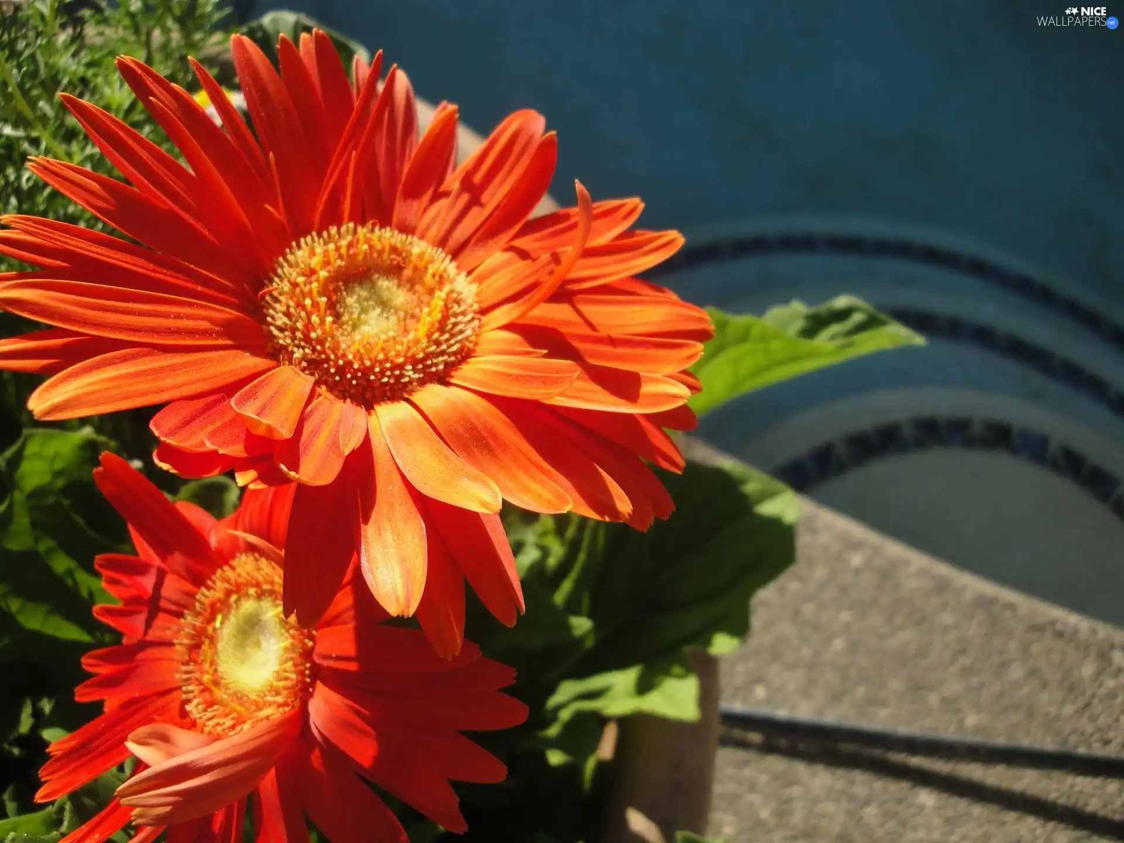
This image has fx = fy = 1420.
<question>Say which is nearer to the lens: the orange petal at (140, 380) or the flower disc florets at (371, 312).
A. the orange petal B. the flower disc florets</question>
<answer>A</answer>
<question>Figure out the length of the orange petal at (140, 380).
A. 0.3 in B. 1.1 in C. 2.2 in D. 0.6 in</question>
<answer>B</answer>
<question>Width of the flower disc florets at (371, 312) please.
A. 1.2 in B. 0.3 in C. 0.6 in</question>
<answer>A</answer>
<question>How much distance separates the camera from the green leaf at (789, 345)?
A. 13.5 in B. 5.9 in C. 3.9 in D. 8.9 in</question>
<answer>D</answer>
